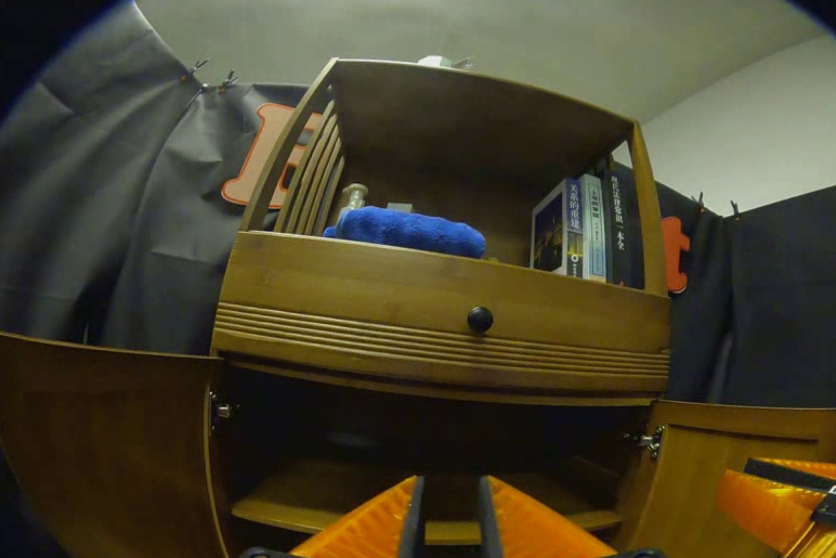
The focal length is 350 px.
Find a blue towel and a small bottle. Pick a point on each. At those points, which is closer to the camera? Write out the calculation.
Blue towel: pixel (409, 230), depth ≈ 38.9 cm
Small bottle: pixel (353, 195), depth ≈ 58.0 cm
Compare the depths: 38.9 < 58.0
Answer: blue towel
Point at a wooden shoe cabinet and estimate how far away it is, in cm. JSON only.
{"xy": [439, 323], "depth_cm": 33.7}
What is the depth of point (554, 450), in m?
0.620
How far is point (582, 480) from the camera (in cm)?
49.7
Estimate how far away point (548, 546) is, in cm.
8.1
